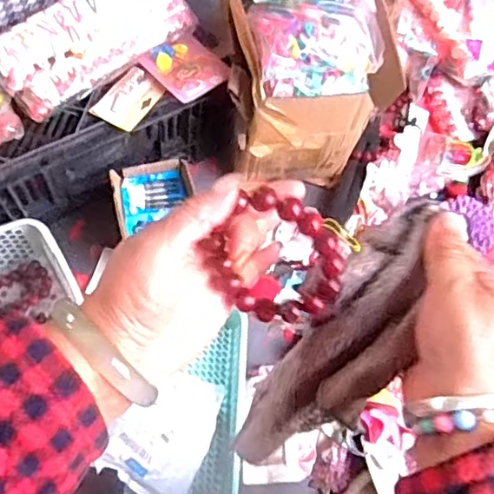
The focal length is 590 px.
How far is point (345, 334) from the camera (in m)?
0.353
